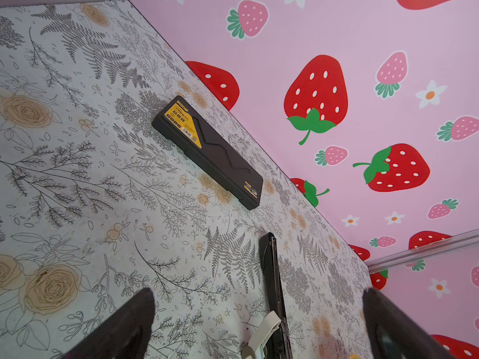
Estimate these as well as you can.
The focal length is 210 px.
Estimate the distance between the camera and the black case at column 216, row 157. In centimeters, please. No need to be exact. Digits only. 42
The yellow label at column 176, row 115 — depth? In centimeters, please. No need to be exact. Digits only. 38
